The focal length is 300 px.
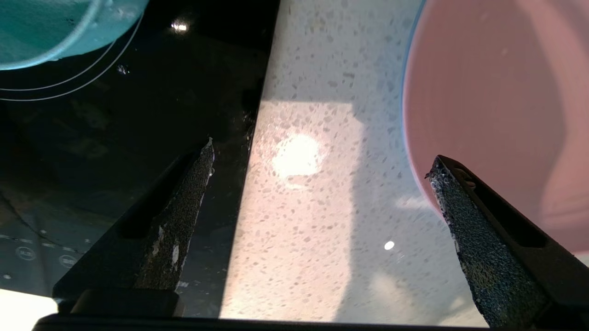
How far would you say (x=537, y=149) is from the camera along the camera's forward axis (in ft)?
0.611

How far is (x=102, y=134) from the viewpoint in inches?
7.25

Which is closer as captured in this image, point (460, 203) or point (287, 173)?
point (460, 203)

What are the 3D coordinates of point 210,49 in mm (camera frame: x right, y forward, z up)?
(-48, 165, 64)

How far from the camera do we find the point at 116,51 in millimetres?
164

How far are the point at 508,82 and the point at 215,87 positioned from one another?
167 mm

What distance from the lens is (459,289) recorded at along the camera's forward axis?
0.252m

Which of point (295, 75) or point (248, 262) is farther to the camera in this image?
point (248, 262)

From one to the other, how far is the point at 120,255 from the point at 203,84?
123mm

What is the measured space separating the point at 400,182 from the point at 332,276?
0.320ft

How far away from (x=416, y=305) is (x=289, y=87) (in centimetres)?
22.0

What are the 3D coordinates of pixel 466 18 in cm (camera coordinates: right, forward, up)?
(8.8, 15.6, 7.7)

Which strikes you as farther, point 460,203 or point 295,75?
point 295,75

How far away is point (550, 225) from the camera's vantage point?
0.656 feet

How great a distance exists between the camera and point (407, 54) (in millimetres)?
167

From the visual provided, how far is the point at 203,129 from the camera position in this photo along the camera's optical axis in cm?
18.4

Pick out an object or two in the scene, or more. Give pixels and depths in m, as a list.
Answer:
- teal bowl (55, 27): 0.144 m

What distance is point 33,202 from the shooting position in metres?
0.204
